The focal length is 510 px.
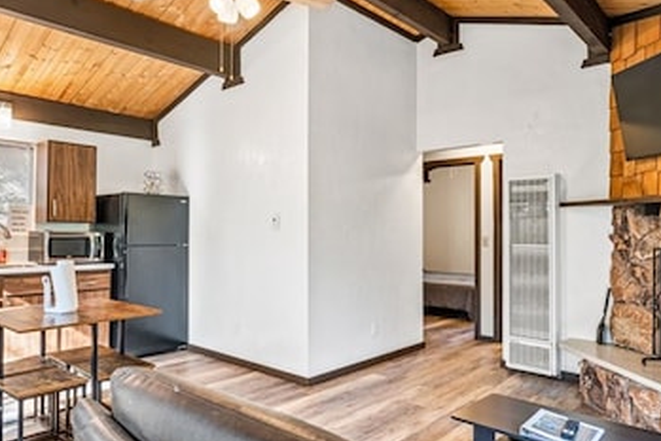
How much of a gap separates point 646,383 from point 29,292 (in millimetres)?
4828

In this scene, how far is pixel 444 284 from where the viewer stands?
24.4 feet

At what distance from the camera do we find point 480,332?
249 inches

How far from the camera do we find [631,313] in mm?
4017

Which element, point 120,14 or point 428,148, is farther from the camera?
point 428,148

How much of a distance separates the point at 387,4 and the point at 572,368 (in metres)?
3.57

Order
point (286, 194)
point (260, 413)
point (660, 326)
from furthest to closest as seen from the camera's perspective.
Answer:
point (286, 194), point (660, 326), point (260, 413)

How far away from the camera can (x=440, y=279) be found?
765 cm

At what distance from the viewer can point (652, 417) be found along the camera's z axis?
3340 mm

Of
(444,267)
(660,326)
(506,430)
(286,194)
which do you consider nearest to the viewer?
(506,430)

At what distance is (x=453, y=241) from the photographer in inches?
304

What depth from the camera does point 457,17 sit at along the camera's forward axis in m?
5.24

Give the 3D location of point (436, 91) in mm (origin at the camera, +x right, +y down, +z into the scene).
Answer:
(1101, -1355, 5525)

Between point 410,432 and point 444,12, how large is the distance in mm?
3896

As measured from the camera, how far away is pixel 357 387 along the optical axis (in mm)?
4316

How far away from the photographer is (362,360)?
15.9 feet

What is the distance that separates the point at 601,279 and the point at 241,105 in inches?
144

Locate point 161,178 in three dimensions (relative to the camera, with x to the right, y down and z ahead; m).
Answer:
(-2.03, -0.49, 5.95)

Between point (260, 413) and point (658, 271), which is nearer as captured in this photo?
point (260, 413)

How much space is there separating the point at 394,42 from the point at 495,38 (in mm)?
978

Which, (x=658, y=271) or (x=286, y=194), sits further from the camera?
(x=286, y=194)

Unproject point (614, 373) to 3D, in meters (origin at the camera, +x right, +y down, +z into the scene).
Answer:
(2.01, 1.10, 3.76)

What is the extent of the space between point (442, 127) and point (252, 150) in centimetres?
202
